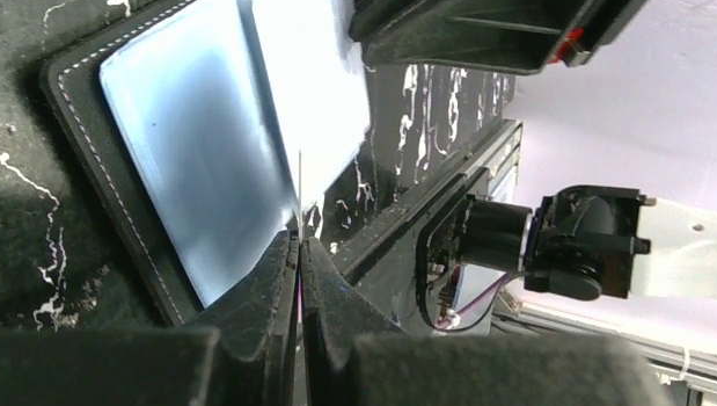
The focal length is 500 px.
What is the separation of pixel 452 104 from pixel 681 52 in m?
0.359

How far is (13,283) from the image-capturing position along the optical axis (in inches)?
4.48

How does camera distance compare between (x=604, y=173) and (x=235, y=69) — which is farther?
(x=604, y=173)

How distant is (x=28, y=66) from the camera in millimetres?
108

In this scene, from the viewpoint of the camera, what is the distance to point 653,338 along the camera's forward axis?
2.364 ft

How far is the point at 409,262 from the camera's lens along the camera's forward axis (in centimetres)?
40.0

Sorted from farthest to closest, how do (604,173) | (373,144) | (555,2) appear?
(604,173) → (373,144) → (555,2)

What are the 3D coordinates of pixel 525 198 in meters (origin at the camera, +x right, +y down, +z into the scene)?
(0.242, -0.007, 0.760)

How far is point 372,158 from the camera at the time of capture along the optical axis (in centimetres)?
29.5

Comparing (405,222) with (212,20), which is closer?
(212,20)

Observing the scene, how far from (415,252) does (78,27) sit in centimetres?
32.4

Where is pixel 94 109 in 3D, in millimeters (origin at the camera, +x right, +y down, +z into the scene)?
(-65, -23, 116)

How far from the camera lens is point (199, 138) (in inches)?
5.90

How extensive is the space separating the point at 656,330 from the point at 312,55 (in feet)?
2.329

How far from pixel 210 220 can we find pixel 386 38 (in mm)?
106

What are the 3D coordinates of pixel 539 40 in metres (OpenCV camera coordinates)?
(0.077, -0.070, 0.219)

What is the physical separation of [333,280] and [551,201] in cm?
39.9

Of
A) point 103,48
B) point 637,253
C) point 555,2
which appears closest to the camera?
point 103,48

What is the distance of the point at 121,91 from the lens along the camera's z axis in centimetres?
12.0

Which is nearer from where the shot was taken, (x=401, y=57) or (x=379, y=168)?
(x=401, y=57)

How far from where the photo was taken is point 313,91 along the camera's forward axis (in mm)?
201

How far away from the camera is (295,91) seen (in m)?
0.190

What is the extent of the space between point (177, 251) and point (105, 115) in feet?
0.153
